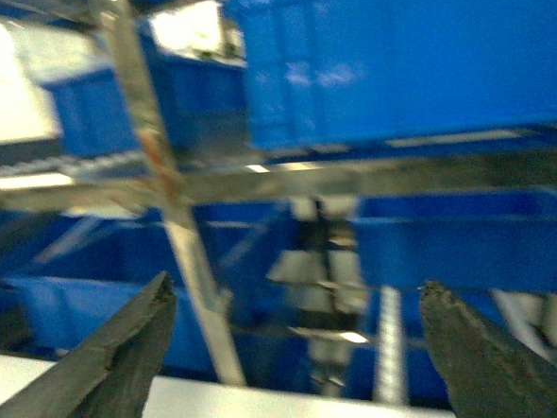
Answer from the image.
### Robot: what's my move to the big blue bin near (371, 53) in my own frame, on all axes? [cm] Write numbers in words.
eight centimetres right, then one centimetre up, then twenty-eight centimetres forward

